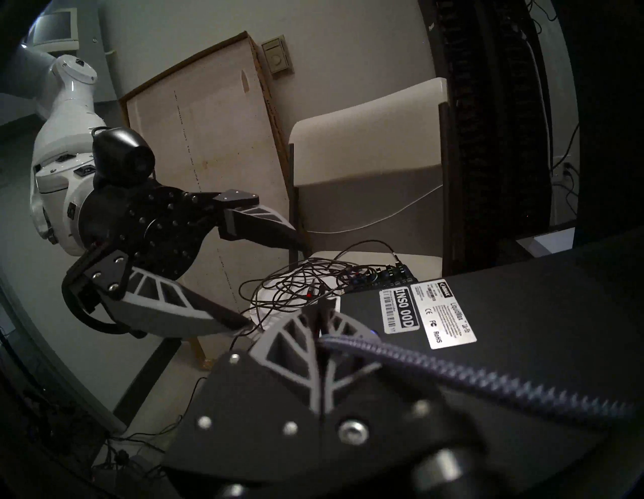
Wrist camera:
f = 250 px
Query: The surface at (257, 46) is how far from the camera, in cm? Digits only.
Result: 79.1
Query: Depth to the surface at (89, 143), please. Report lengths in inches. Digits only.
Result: 9.2
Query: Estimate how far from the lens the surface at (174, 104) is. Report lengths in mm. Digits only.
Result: 823
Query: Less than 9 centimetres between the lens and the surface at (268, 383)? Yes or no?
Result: Yes
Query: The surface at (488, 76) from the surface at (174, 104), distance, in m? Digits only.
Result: 1.084
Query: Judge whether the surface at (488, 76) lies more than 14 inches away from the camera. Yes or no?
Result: Yes
